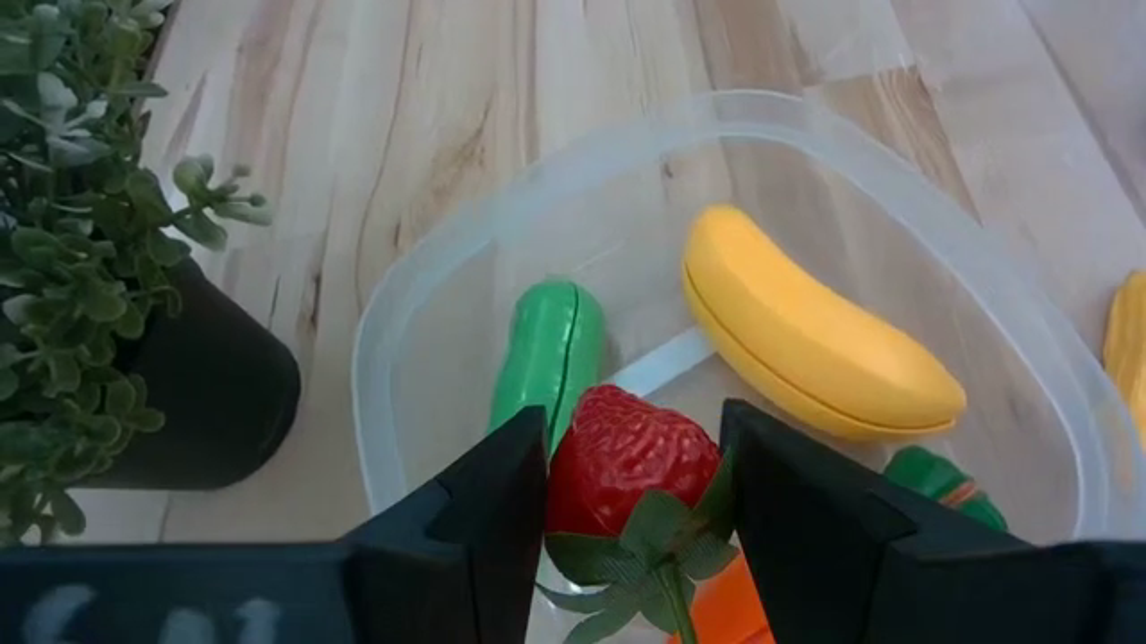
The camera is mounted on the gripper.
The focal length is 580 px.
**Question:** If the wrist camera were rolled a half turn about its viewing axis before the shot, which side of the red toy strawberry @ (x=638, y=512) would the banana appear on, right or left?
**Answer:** left

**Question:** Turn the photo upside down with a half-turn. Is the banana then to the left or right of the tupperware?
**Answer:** left

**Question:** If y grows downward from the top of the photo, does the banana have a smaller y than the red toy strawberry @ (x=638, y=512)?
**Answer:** yes

